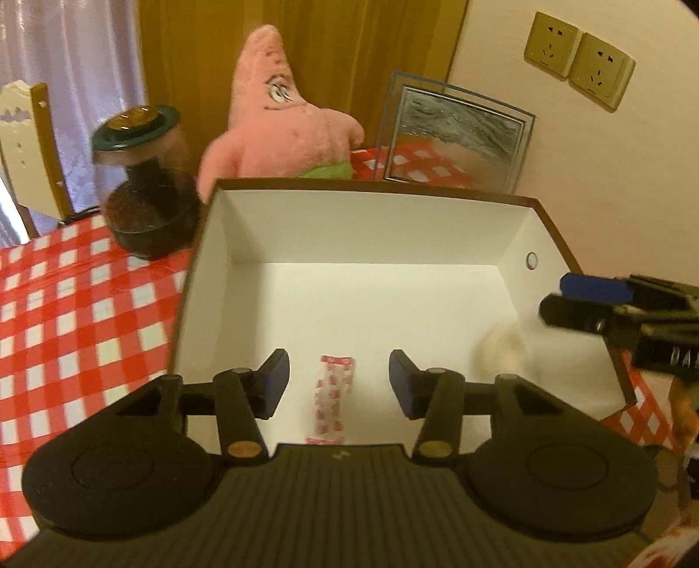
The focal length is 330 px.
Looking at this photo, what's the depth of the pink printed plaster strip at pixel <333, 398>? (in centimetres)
27.9 cm, roughly.
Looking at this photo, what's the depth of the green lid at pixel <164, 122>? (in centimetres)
27.2 cm, roughly.
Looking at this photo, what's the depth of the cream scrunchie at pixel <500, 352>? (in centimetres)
32.8 cm, roughly.
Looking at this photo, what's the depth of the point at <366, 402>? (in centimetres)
28.2 cm, roughly.
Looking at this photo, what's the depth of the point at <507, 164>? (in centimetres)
42.0 cm, roughly.
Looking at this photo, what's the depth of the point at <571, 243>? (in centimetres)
41.2 cm, roughly.
